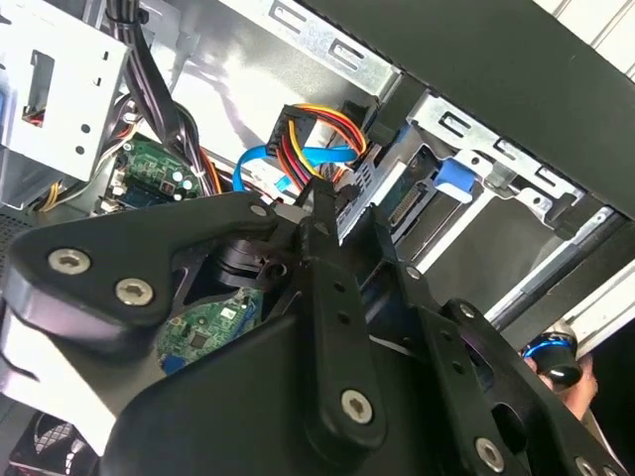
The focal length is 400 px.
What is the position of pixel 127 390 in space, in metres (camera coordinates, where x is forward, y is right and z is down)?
(0.063, -0.030, 0.025)

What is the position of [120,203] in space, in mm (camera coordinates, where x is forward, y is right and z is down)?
(318, -158, -26)

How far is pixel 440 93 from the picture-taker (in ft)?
0.44

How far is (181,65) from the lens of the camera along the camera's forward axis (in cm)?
23.3

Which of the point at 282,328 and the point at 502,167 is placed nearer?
the point at 282,328

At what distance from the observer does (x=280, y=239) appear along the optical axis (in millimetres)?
111

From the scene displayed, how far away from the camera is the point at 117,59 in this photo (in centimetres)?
13.9

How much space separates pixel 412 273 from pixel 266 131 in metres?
0.23

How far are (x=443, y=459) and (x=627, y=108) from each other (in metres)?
0.14

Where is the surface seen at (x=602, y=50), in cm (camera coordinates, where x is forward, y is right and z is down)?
(28.5, 21.1, -13.7)

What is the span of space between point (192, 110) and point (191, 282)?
0.813ft

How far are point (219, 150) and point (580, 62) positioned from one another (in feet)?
0.85

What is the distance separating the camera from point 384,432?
6.1 centimetres

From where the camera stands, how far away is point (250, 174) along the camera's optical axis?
28.1 centimetres

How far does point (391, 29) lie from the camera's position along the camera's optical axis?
0.403ft

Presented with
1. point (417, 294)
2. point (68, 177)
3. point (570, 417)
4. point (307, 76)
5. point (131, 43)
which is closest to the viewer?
point (570, 417)

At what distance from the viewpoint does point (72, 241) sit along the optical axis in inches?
2.76

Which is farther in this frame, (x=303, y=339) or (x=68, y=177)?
(x=68, y=177)

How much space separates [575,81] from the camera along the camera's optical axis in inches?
5.09

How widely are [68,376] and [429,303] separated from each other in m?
0.09

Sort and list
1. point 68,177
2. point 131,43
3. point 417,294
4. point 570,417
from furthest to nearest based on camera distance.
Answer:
point 68,177
point 131,43
point 417,294
point 570,417

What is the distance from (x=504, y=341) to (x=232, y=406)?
8.3 centimetres

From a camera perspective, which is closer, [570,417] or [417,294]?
[570,417]
